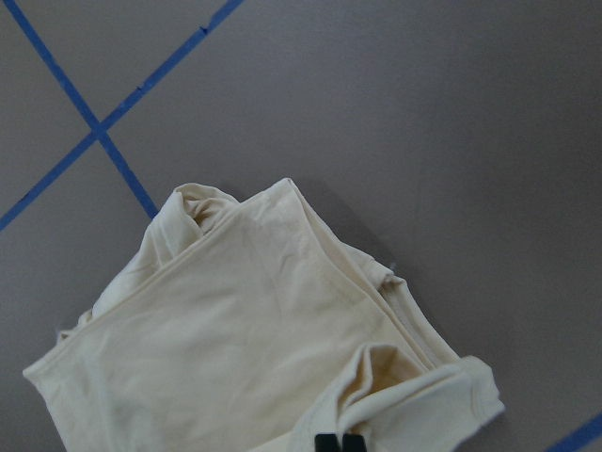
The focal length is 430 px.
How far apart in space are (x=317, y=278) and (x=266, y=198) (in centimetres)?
6.6

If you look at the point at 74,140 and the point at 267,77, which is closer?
the point at 267,77

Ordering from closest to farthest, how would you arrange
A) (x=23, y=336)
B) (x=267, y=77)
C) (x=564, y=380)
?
(x=564, y=380) → (x=267, y=77) → (x=23, y=336)

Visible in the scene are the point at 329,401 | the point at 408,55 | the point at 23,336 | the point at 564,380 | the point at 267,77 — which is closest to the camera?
the point at 329,401

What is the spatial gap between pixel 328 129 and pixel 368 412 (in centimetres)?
19.9

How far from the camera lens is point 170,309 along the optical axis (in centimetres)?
31.4

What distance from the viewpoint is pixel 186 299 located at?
31.4 centimetres

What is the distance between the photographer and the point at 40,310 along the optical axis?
1.225ft

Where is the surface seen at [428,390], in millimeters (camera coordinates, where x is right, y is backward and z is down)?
(64, -221, 84)

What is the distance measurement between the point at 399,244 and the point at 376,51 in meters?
0.144

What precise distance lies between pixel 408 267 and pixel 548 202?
0.326 feet

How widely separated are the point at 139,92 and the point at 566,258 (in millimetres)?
349

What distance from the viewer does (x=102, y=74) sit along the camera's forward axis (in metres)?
0.383

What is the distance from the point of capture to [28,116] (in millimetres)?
400

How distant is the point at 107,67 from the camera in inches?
15.06

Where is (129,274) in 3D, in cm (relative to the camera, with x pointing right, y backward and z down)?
(-13.1, -33.1, 3.8)

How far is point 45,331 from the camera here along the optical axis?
36.9 cm

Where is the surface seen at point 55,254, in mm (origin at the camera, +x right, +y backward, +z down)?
(-215, -378, 26)

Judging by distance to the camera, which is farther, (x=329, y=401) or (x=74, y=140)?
(x=74, y=140)

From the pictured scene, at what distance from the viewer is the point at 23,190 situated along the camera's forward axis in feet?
1.291

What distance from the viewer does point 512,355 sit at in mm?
280

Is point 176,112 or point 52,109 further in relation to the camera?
point 52,109

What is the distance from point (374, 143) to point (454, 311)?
0.129m
